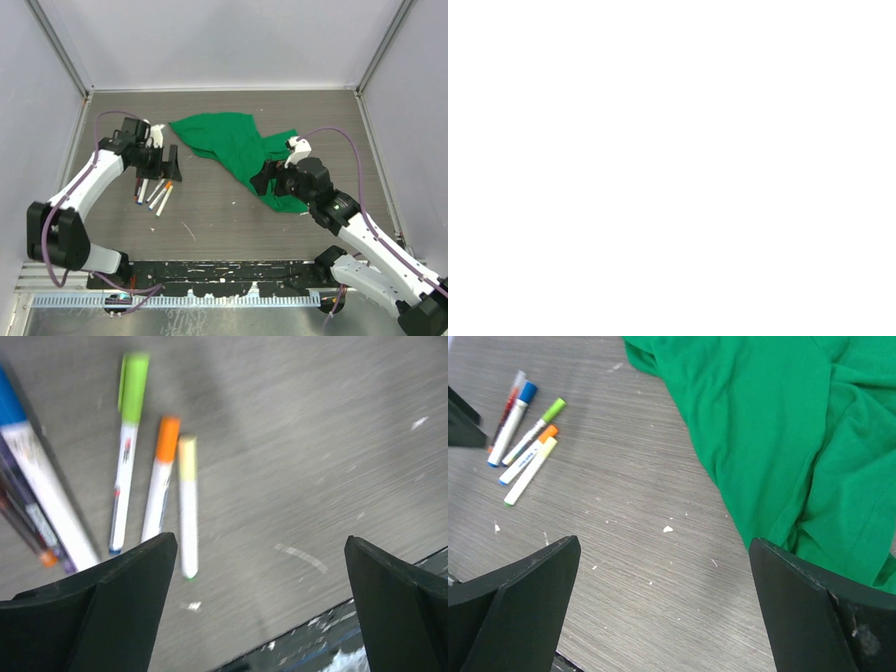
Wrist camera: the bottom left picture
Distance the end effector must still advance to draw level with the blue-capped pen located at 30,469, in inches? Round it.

2 inches

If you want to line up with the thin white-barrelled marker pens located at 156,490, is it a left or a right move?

left

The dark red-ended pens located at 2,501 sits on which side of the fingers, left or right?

left

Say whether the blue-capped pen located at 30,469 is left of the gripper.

yes

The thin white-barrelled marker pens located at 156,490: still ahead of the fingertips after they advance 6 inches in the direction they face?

no

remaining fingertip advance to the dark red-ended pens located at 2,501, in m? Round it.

0.04 meters

